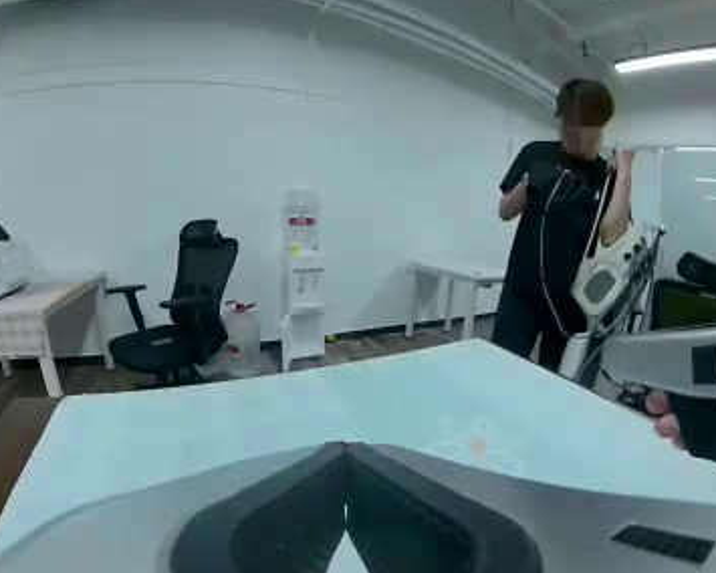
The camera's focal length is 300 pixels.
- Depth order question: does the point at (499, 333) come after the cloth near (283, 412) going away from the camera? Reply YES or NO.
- YES
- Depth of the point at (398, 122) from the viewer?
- ~253.5 cm
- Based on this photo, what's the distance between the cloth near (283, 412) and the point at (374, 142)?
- ~247.1 cm
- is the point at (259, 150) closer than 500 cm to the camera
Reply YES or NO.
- YES
